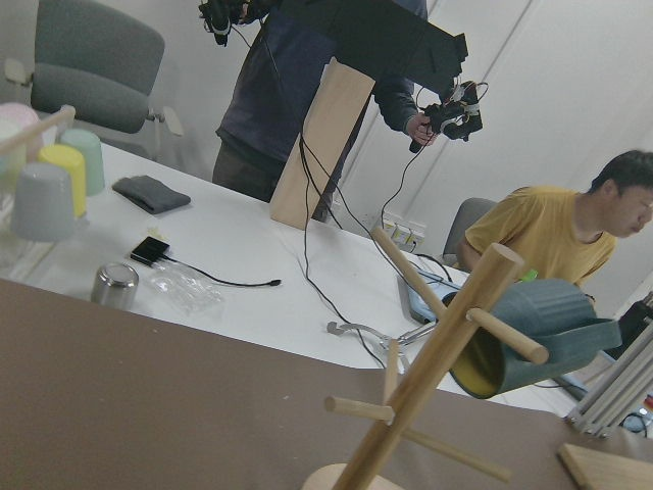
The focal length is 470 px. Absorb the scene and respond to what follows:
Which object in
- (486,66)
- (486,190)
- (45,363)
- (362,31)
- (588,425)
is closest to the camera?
(45,363)

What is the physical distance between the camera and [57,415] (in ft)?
1.292

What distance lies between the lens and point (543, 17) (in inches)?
91.17

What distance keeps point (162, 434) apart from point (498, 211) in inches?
56.26

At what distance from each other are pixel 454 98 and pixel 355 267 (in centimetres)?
47.0

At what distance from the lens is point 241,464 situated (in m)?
0.429

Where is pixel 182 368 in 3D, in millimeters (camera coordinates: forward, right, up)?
(499, -152, -126)

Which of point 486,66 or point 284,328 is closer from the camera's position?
point 284,328

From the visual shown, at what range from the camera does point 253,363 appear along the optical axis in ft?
1.807

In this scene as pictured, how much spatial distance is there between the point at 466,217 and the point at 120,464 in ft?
5.368

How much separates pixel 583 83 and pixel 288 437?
267.7cm

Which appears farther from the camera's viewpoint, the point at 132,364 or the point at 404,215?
the point at 404,215

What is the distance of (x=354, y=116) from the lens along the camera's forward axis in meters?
1.072

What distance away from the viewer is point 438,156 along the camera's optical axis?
8.617 ft

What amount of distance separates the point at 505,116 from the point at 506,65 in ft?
0.874

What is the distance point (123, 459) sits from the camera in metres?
0.387

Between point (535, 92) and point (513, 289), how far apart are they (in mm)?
2495

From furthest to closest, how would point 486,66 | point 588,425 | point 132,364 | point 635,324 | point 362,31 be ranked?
point 486,66 > point 635,324 > point 362,31 > point 588,425 > point 132,364

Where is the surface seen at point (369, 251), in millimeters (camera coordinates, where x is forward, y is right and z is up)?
(1268, 114, -10)

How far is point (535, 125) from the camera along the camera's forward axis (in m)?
2.600

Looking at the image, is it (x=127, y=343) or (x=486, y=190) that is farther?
(x=486, y=190)

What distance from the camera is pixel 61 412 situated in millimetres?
398

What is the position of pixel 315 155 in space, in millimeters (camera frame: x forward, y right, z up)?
(1112, -26, 216)
